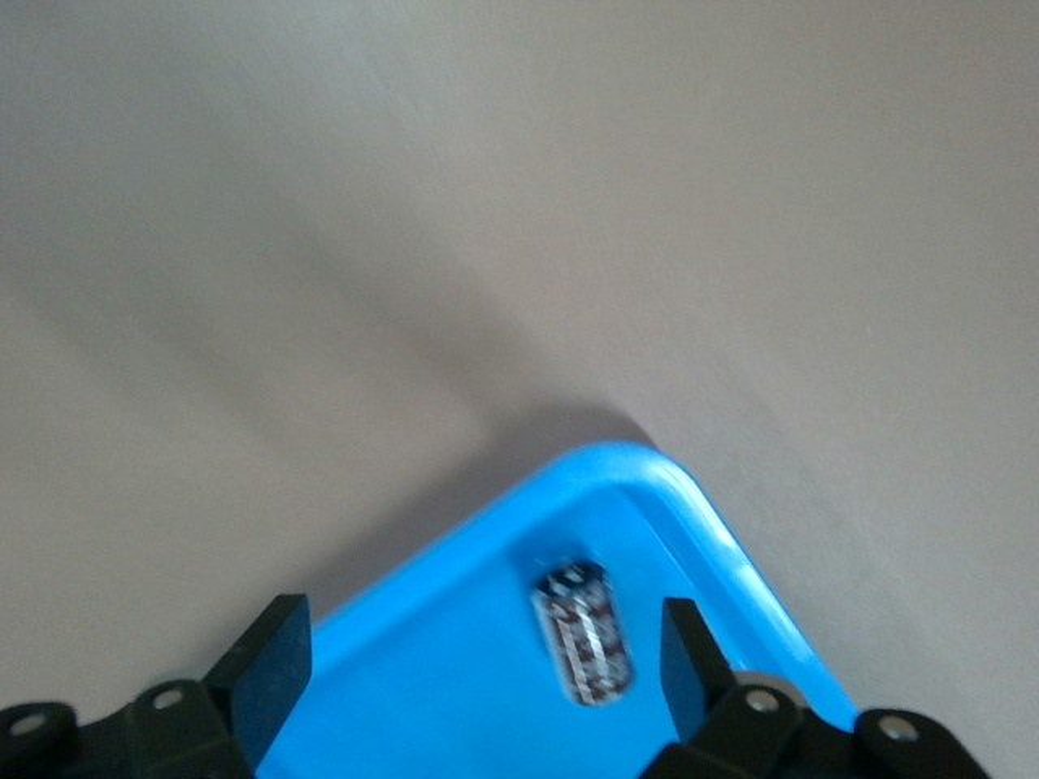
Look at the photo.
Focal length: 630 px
I'm about to grab the capacitor. How wide is it? Use cm.
2.7 centimeters
Tell me the actual length of the capacitor. Use cm.
5.3 centimeters
How far is the capacitor from where the picture was taken? Use cm.
23.1 centimeters
